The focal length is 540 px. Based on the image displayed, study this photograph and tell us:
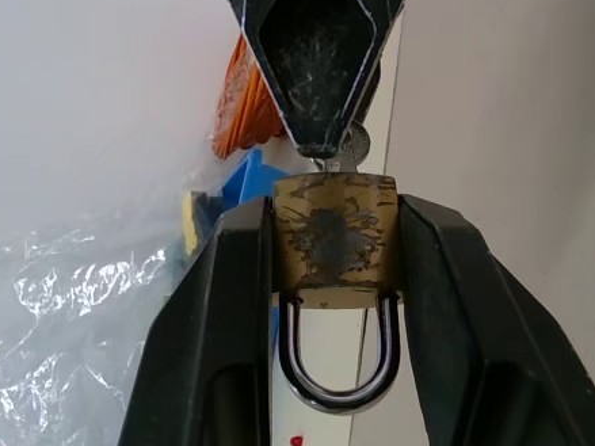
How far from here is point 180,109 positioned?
69.4 cm

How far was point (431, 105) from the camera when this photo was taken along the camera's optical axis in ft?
1.026

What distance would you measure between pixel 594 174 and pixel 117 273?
1.466 ft

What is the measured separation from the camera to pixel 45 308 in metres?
0.519

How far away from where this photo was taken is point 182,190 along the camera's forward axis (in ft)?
2.173

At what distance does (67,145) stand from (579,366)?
2.122 feet

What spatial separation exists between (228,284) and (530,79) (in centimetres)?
20.3

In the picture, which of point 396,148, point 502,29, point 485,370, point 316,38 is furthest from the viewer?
point 396,148

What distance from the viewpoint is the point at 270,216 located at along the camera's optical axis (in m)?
0.095

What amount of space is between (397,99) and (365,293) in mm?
296

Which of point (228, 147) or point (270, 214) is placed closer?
point (270, 214)

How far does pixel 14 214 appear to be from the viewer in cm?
57.1

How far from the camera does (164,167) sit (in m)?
0.666

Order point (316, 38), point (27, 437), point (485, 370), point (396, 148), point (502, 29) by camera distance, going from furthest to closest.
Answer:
point (27, 437), point (396, 148), point (502, 29), point (316, 38), point (485, 370)

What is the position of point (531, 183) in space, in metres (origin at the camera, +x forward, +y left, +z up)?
(0.211, -0.093, 0.016)

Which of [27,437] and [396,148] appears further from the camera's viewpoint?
[27,437]

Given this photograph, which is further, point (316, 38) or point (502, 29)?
point (502, 29)

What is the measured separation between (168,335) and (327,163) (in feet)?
0.154

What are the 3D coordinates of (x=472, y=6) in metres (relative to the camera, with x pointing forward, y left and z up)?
(0.292, -0.098, 0.122)

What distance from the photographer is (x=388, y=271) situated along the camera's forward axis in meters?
0.091

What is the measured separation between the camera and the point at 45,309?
0.519m

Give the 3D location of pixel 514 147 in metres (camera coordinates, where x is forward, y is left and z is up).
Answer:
(0.227, -0.093, 0.033)

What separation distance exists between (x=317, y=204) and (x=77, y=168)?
0.597 metres
